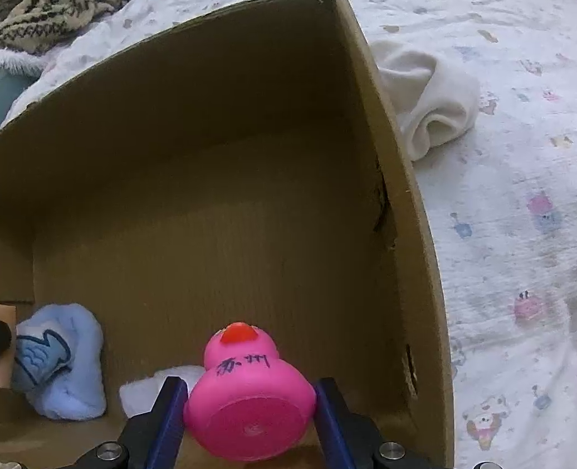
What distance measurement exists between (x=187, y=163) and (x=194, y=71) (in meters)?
0.084

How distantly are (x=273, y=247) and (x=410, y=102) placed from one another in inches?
5.29

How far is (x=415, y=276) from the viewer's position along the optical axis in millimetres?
102

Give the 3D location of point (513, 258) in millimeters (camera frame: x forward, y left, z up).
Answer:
(183, -142, -8)

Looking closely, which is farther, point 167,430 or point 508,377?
point 508,377

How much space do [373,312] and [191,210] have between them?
128 mm

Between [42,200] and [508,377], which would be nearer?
[508,377]

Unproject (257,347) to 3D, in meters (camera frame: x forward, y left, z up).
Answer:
(0.111, 0.010, -0.038)

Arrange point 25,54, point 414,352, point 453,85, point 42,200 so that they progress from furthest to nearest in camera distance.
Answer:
point 25,54 > point 42,200 > point 453,85 > point 414,352

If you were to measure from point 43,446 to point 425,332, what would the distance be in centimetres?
20.5

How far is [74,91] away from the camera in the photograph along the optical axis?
137 mm

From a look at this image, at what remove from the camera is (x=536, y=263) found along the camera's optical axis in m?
0.178

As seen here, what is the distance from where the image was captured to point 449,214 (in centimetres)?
20.8

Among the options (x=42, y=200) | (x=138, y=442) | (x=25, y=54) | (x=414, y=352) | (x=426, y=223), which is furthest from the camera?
(x=25, y=54)

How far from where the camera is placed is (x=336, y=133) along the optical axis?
207 millimetres

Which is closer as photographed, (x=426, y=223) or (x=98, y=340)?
(x=426, y=223)

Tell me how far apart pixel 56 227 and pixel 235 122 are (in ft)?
0.570

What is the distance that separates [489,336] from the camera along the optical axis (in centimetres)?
16.8

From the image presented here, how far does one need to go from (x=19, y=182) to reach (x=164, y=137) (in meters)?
0.117

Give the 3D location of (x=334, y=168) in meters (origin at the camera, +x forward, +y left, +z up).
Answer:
(0.203, -0.028, 0.040)

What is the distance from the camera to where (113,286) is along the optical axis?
0.216 metres

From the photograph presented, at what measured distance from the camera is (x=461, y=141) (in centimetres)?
23.2

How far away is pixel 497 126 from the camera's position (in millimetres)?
229
